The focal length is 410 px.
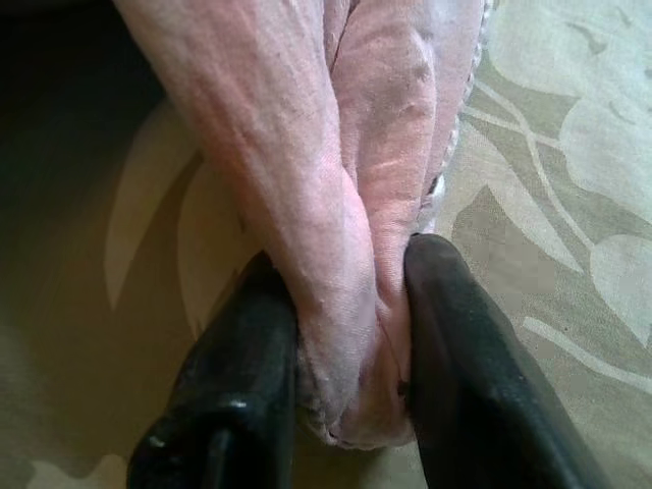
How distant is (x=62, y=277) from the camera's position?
3.92 inches

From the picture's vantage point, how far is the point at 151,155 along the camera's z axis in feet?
0.355

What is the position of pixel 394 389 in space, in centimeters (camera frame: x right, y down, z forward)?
(1.4, 2.8, 7.6)

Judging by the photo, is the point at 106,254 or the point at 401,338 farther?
the point at 106,254

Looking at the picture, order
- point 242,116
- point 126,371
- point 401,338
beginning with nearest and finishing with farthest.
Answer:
point 242,116
point 401,338
point 126,371

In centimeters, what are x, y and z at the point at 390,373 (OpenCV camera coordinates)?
(1.3, 2.5, 7.6)

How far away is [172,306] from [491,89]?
107 millimetres

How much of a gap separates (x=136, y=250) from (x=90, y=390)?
3.6cm

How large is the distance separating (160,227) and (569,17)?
14.8 cm

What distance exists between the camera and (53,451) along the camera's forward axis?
0.102 meters

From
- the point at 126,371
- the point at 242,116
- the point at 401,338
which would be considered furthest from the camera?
the point at 126,371

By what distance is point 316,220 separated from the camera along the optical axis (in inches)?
2.45

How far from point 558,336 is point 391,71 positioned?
7.8 centimetres

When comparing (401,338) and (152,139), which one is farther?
(152,139)

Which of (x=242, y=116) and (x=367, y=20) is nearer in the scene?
(x=242, y=116)

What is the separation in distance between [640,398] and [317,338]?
9.1cm

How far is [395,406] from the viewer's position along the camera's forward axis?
77 millimetres

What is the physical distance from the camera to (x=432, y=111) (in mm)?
104

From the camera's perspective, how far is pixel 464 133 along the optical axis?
0.111 m

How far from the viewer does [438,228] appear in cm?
10.2

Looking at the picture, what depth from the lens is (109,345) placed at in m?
0.099

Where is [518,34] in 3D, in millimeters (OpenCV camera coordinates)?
(63, -66, 130)
